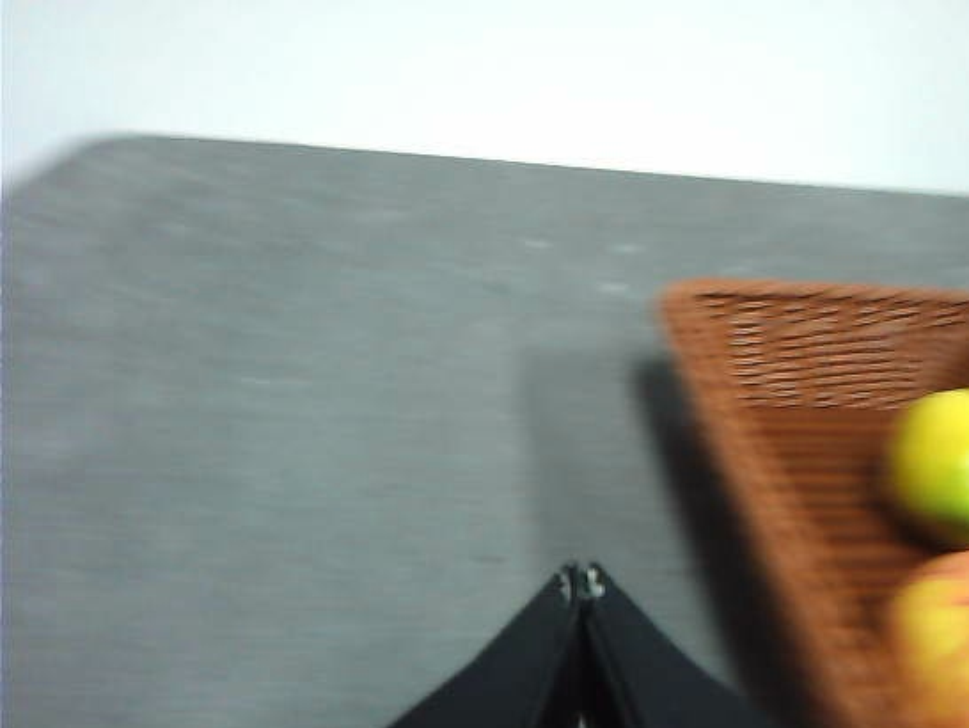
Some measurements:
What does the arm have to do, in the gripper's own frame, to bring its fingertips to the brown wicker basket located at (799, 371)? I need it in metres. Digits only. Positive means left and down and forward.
(-0.109, 0.043, 0.272)

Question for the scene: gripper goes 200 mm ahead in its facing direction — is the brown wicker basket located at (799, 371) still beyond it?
yes

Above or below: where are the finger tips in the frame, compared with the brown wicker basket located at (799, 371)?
below

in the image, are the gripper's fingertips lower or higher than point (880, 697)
higher

